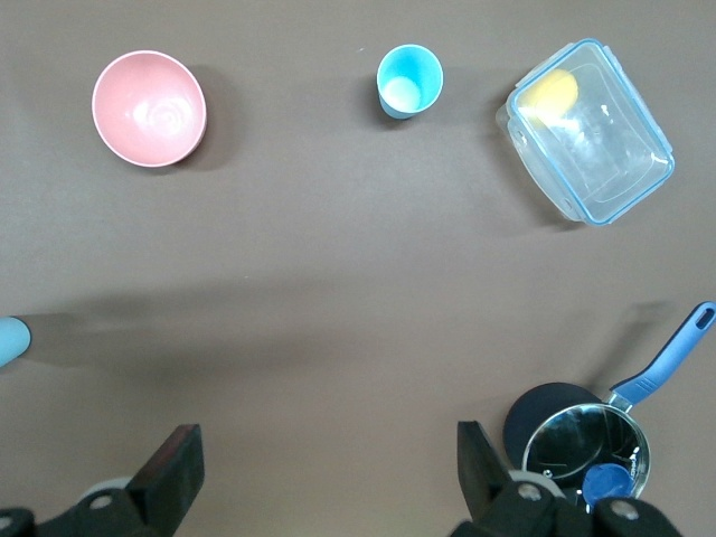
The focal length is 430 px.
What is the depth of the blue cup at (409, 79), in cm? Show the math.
True size ≈ 8.5 cm
Endpoints: (404, 45), (415, 113)
Size in the image = √((415 - 404)² + (113 - 45)²) = 69 px
Distance from the camera = focal length × true size / size in the image = 430 × 8.5 / 69 = 53.0 cm
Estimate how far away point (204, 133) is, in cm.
56.9
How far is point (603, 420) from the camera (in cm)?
59.1
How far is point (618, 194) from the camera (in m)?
0.544
